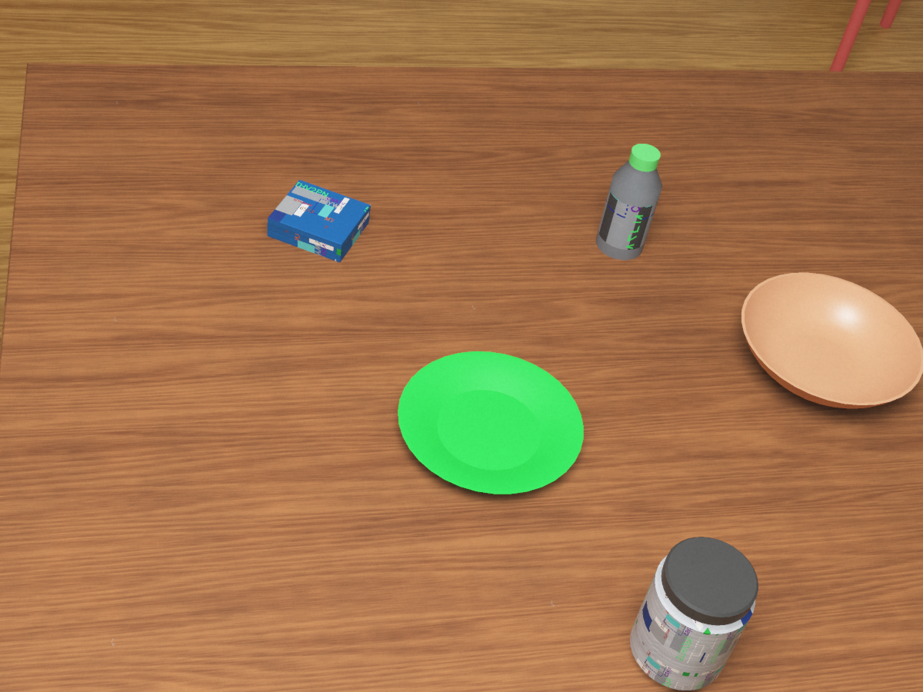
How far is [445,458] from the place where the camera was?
3.663 ft

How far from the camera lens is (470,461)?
1125 millimetres

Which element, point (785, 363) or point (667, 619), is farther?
point (785, 363)

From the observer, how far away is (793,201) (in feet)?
4.82

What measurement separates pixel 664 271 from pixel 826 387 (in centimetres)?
21.5

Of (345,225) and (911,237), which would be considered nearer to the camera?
(345,225)

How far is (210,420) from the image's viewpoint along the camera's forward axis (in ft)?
3.69

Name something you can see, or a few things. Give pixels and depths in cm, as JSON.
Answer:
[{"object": "bowl", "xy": [831, 341], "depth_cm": 130.1}, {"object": "plate", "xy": [491, 422], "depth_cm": 116.1}]

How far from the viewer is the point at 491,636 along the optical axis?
1.01 m

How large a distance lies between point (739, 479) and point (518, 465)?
0.683ft

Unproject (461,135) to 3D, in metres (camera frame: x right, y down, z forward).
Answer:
(0.000, -0.247, 1.473)

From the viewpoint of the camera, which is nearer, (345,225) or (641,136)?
(345,225)

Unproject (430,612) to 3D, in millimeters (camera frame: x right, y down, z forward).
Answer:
(-25, 216, 1015)

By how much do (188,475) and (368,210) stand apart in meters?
0.38

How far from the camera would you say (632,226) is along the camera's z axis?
1320 millimetres

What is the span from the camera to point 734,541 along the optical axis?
1106mm

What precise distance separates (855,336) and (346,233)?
538mm

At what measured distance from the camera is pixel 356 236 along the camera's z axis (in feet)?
4.31
